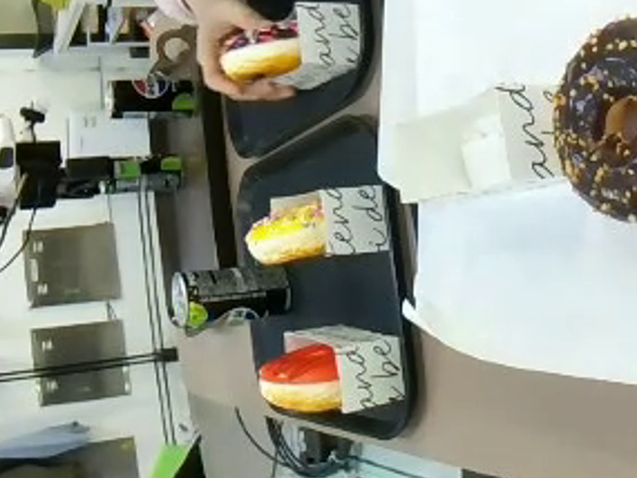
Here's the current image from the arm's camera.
The distance separating the surface at (258, 302) and the surface at (269, 235) is roughly 16.5 centimeters.
The surface at (121, 421) sits 424.7 centimeters from the camera.
The surface at (269, 235) sits 66.1 centimeters from the camera.
Measured from the camera, the surface at (3, 347) is 399.1 centimeters away.
Measured point to point, the surface at (273, 126) and the surface at (3, 347) are 362.0 centimeters apart.
The image puts the surface at (273, 126) at a depth of 81.7 centimeters.
In this image, the depth of the surface at (258, 302) is roughly 81.1 centimeters.
Between the surface at (238, 327) and the surface at (495, 226), the more distant from the lens is the surface at (238, 327).
